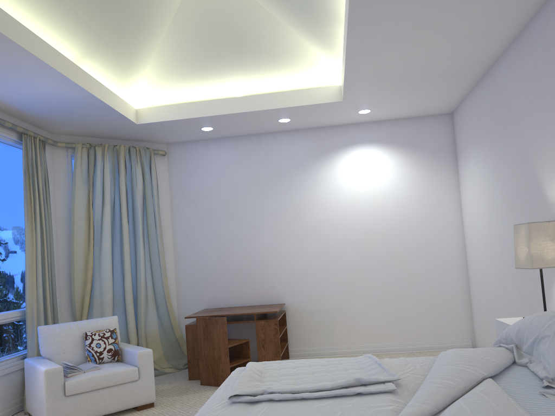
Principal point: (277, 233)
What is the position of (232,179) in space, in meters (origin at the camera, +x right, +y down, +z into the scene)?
(-0.51, -0.62, 5.39)

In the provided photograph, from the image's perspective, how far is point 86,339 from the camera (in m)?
3.84

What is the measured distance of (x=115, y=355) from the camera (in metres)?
3.91

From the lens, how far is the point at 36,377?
348cm

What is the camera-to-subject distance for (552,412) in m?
1.59

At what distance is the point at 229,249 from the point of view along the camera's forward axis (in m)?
5.36

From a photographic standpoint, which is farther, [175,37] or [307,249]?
[307,249]

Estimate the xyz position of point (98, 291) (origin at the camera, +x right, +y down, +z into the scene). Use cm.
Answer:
(-179, 58, 482)

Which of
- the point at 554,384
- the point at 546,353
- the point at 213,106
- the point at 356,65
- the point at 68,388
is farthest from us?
the point at 213,106

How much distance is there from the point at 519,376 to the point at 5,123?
4.08 meters

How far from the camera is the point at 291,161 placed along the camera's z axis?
532 cm

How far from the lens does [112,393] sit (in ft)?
11.7

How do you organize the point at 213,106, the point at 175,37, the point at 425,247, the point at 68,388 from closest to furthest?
the point at 68,388 < the point at 175,37 < the point at 213,106 < the point at 425,247

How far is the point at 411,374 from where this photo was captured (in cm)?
215

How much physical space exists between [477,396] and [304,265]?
3.65 m

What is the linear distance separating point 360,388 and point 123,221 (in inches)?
146

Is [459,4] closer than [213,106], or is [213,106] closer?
[459,4]

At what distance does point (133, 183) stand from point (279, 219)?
161 centimetres

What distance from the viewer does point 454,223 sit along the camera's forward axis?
16.7 feet

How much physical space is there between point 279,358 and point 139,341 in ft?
5.00

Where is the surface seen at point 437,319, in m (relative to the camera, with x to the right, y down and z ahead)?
(1.69, 0.90, 5.07)

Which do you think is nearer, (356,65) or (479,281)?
(356,65)

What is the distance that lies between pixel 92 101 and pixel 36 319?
1.91 meters
